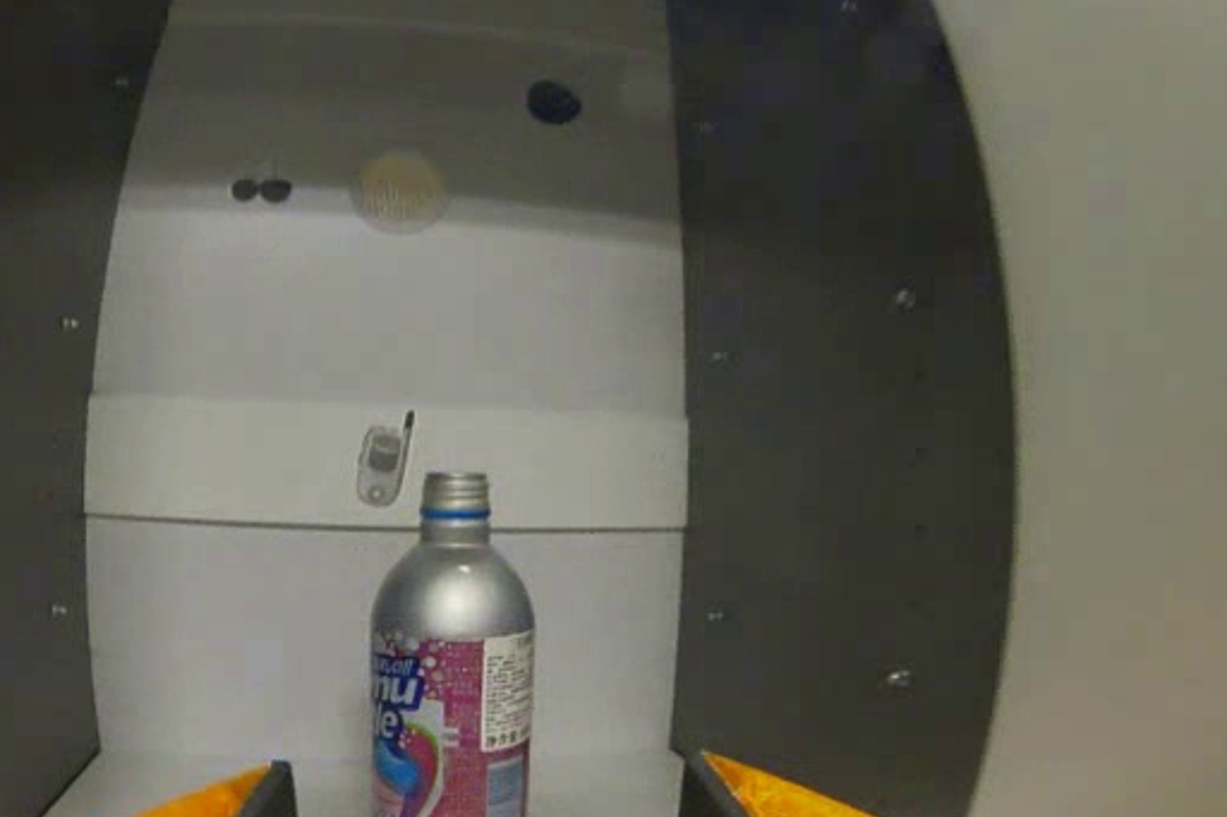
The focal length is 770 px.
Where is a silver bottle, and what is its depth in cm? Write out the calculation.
Location: (449, 693)
Opposite edges: (372, 686), (533, 686)
Apparent size = 533 - 372 = 161 px
Actual size ~ 5.9 cm
Distance from the camera = focal length * actual size / apparent size = 770 * 5.9 / 161 = 28.2 cm
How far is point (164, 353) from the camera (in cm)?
40.5
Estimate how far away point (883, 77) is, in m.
0.258
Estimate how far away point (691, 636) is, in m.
0.430
